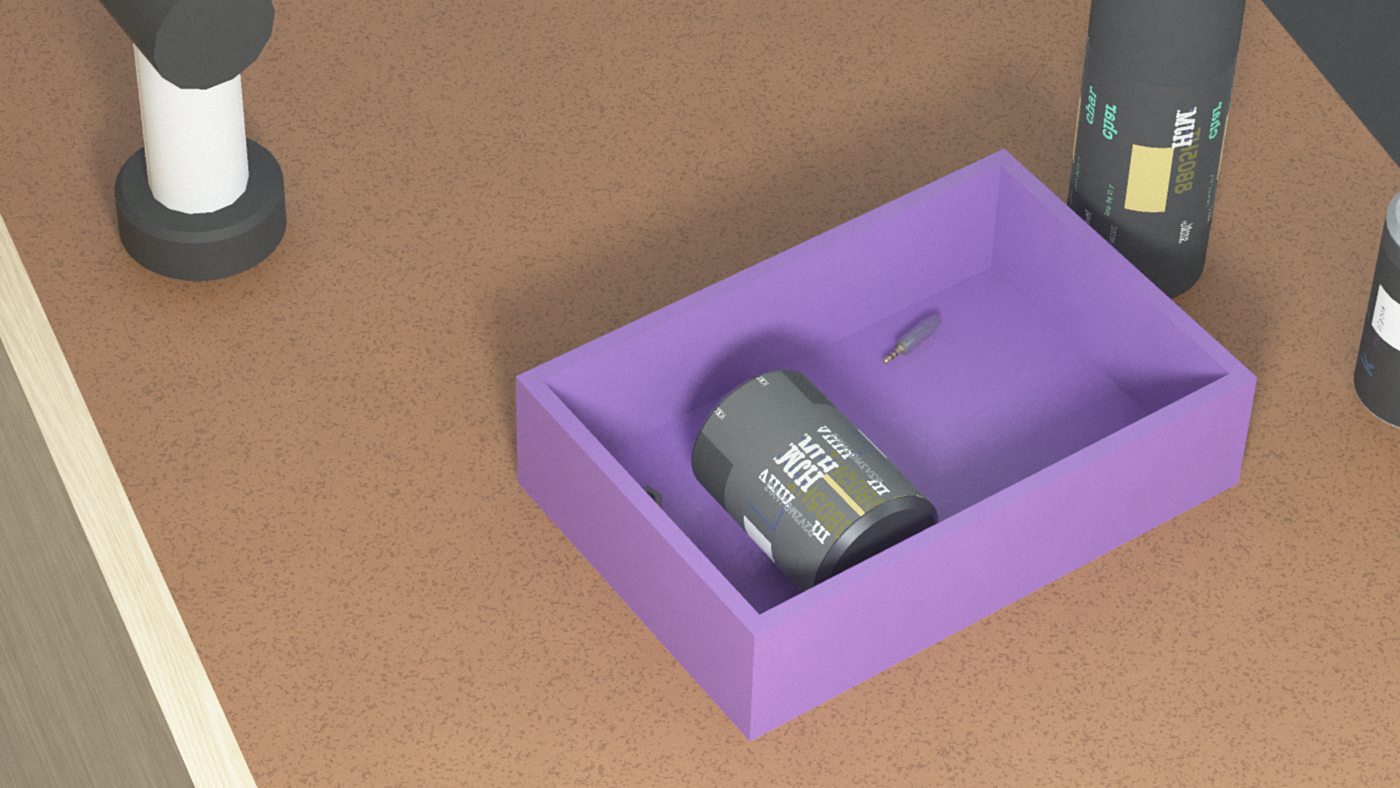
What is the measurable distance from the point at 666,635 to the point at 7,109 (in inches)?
20.75

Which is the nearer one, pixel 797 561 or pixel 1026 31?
pixel 797 561

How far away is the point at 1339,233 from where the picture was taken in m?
2.061

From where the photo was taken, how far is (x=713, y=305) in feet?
6.267

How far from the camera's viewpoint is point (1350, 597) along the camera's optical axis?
6.162 feet

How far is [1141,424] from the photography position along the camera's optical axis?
1.853m

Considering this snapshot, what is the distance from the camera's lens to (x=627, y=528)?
182.7 cm

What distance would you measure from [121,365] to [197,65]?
0.165m

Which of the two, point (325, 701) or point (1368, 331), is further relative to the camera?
point (1368, 331)

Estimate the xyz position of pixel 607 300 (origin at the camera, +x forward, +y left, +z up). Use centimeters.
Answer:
(201.4, 4.8, 4.9)

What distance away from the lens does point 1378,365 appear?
1939 mm

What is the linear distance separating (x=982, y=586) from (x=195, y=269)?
457mm

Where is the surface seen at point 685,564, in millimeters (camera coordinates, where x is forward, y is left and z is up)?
(1786, 7, -79)

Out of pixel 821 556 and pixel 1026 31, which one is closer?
pixel 821 556

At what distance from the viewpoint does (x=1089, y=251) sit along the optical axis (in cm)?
194.3

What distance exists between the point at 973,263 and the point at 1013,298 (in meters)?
0.028

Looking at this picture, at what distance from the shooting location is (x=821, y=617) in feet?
5.831
